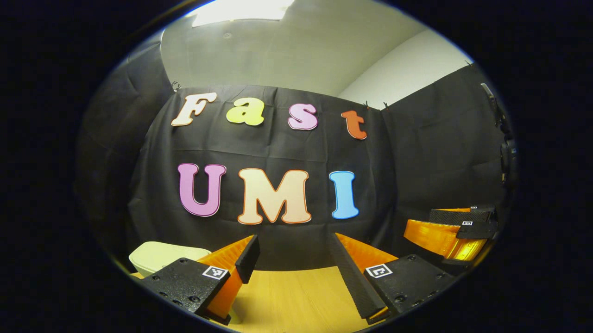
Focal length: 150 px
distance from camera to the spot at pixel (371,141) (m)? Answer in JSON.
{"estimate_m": 0.85}
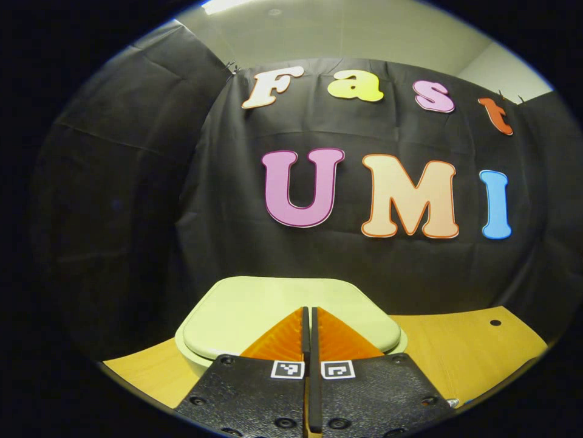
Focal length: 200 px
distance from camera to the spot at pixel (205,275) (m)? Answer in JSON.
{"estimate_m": 0.75}
